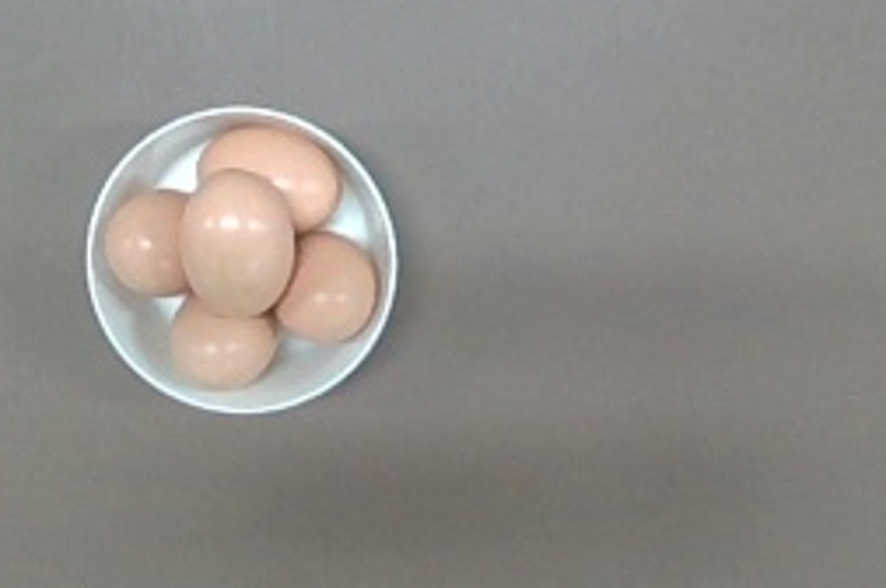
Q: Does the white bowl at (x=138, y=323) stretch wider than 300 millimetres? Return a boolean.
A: False
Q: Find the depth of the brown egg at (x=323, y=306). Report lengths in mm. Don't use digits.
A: Five hundred fifteen millimetres
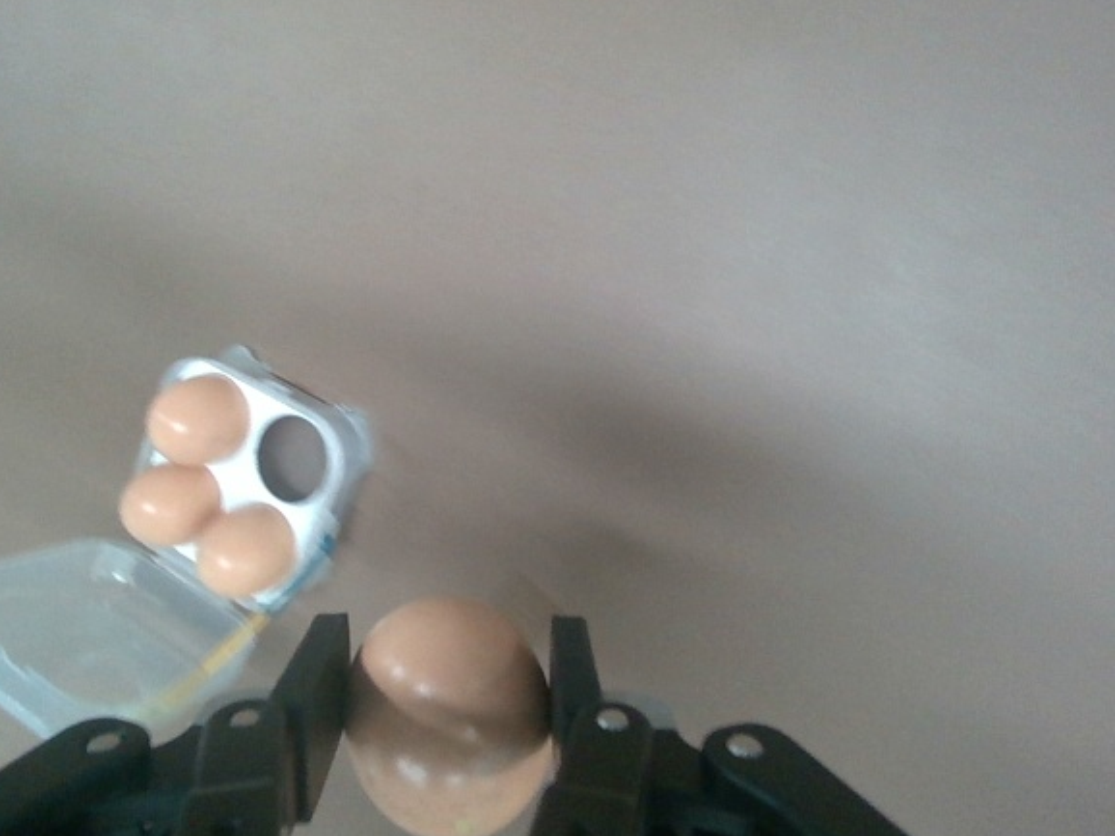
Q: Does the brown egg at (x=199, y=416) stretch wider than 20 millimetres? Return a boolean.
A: True
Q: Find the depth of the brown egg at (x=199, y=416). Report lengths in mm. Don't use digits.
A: Three hundred twenty-six millimetres
